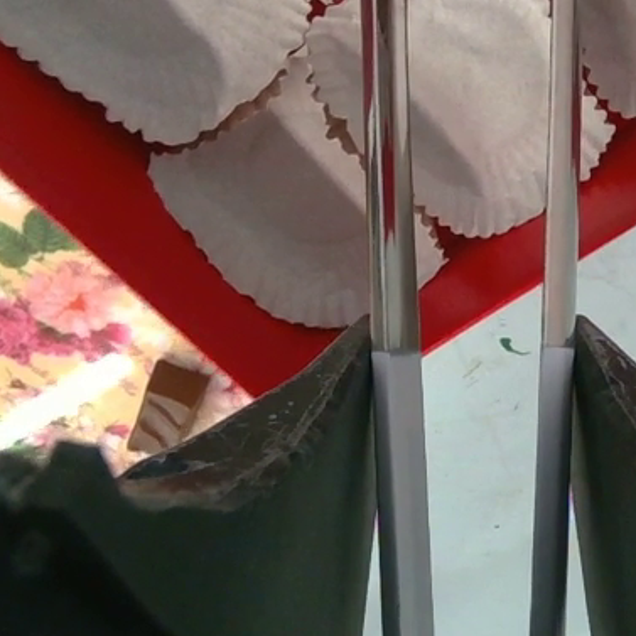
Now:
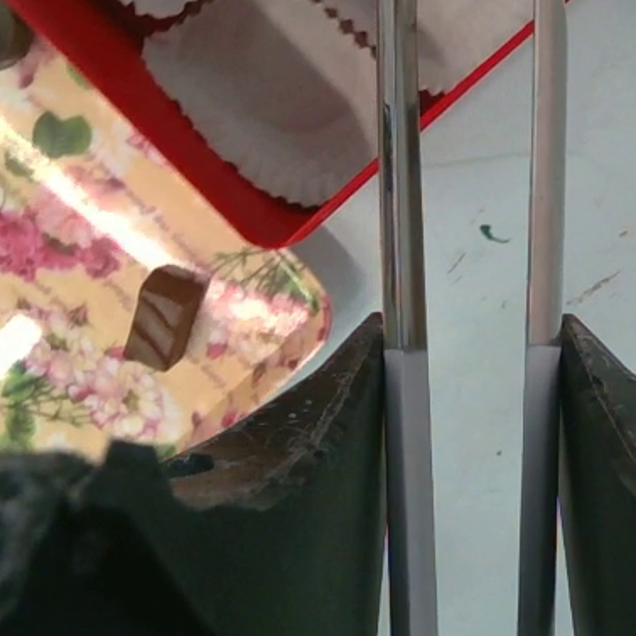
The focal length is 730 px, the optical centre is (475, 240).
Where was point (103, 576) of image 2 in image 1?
on the gripper
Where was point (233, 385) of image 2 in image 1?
hidden
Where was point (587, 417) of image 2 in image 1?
on the gripper
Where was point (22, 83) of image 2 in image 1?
hidden
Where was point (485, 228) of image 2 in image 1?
[504, 341]
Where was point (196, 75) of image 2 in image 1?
[209, 195]
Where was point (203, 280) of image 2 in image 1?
[209, 372]
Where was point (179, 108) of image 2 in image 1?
[192, 239]
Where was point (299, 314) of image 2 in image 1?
hidden
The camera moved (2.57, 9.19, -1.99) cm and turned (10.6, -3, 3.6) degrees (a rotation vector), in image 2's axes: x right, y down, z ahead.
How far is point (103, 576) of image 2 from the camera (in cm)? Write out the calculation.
Same point in image 1: it moves with the camera, so can't triangulate
Depth by eye ≈ 4.0 cm
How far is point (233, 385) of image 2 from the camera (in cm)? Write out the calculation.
Same point in image 1: hidden, so can't triangulate
Depth by eye ≈ 30.3 cm
